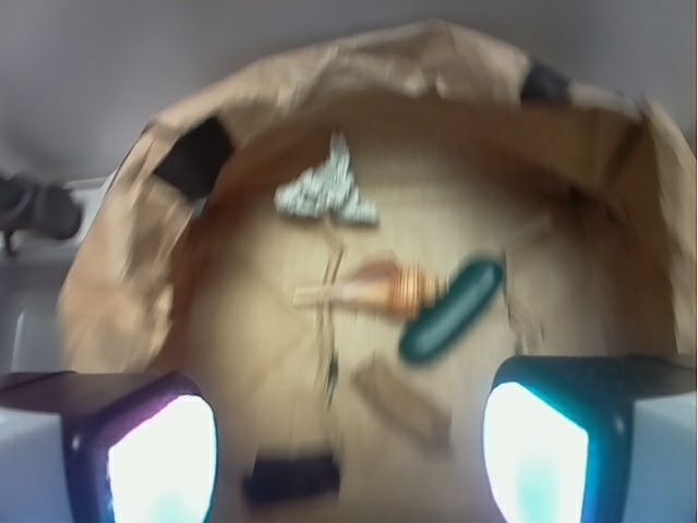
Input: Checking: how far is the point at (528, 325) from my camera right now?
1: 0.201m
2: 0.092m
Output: 1: 0.201m
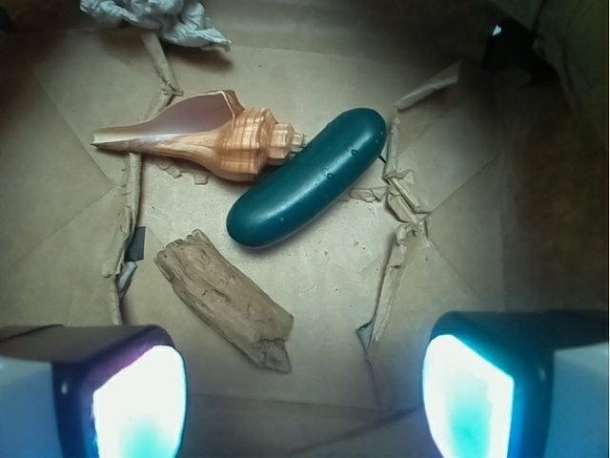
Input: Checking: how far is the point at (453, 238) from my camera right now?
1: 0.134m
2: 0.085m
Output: 1: 0.134m
